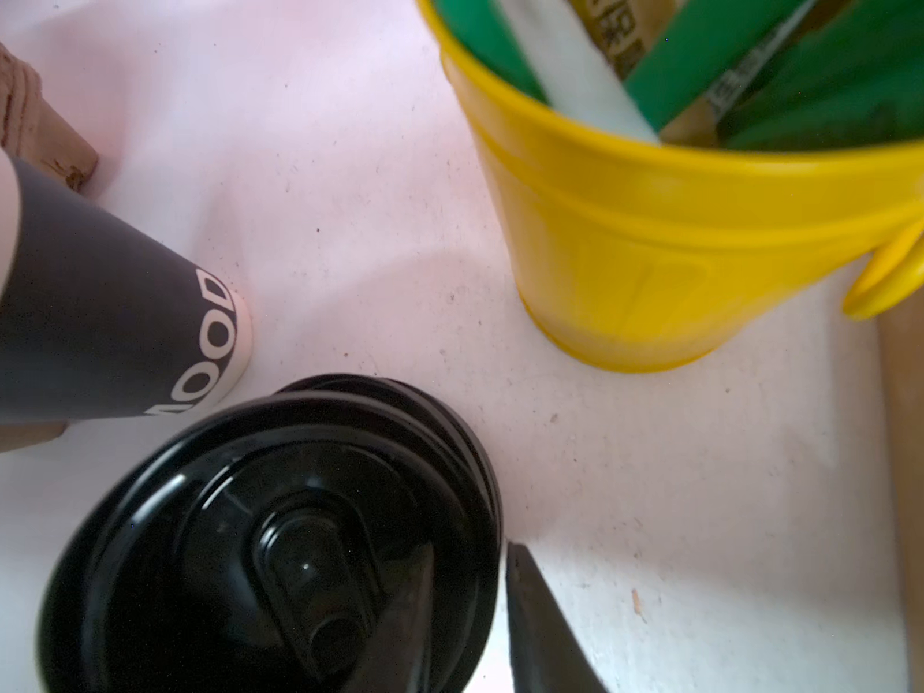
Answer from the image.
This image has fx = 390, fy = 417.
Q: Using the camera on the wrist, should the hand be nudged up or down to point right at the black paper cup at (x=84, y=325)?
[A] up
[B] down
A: [A]
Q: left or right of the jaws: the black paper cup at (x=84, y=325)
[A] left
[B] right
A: [A]
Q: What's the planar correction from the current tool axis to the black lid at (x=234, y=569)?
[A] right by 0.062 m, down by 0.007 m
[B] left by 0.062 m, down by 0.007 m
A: [B]
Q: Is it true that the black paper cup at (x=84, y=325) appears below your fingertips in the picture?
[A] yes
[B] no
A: [B]
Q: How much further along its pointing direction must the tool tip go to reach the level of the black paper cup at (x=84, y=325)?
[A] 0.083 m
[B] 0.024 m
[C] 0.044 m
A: [C]
